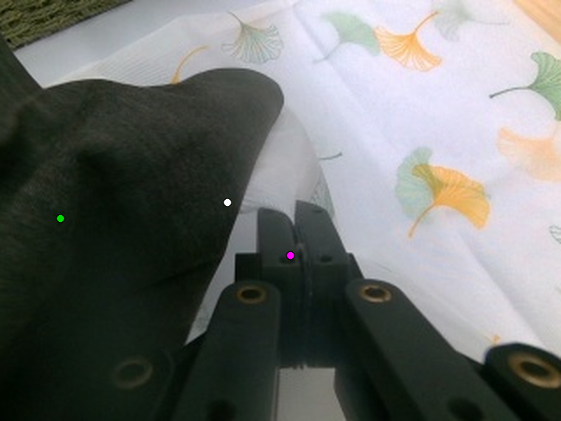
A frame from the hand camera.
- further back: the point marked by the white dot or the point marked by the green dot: point marked by the white dot
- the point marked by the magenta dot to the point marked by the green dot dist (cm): 6.4
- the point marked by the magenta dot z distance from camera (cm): 8.6
